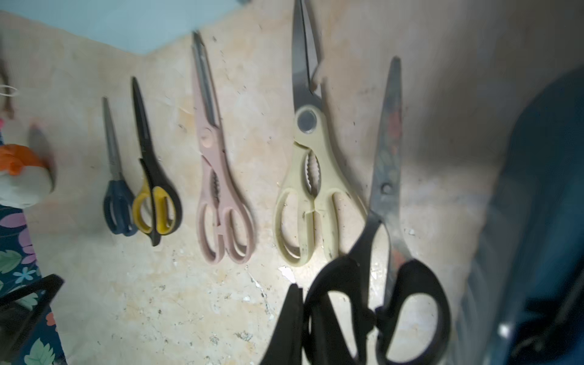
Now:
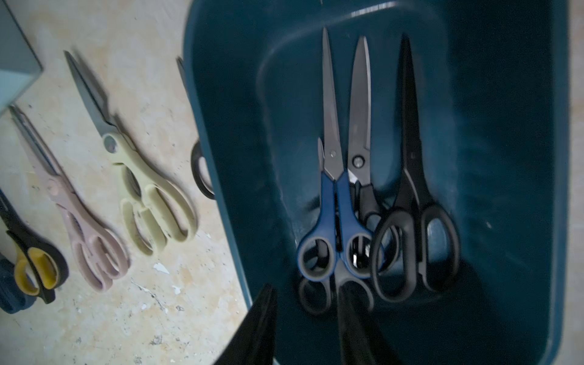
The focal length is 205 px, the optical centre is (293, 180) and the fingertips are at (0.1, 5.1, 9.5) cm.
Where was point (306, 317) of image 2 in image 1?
out of view
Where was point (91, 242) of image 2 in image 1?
[223, 213]
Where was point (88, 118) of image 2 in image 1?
[287, 78]
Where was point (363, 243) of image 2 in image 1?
out of view
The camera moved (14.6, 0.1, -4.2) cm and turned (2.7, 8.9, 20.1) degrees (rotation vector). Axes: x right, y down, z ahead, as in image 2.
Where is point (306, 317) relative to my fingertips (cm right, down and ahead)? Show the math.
Match in image 1: out of view, so can't triangulate
Estimated depth ≈ 17.0 cm
Right of the camera ≈ 1.0 cm
Down from the camera ≈ 10.6 cm
Offset = (right, down, depth) - fingertips = (1.0, 10.6, 17.0) - (0.1, 5.1, 9.5) = (0.9, 5.5, 7.5) cm
Between the fingers? no
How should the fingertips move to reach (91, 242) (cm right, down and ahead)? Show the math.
Match in image 1: (223, 213)
Lens distortion: small
With the camera's turn undone = (223, 213) rotated by (-2.7, -8.9, -20.1) degrees = (204, 255)
Disparity in x = 204 - 91 = 113 px
Pixels from centre = 204 - 293 = -89 px
Depth = (focal length · move right - pixels from centre · move ahead) / disparity = (205 · 14.6 - (-89) · (-4.2)) / 113 = (2993 - 373.8) / 113 = 2619.2 / 113 = 23.2 cm
Right of the camera ≈ -23.1 cm
Down from the camera ≈ 6.6 cm
Offset = (right, down, depth) - fingertips = (-23.1, 6.6, 23.2) - (0.1, 5.1, 9.5) = (-23.2, 1.5, 13.7) cm
Between the fingers? no
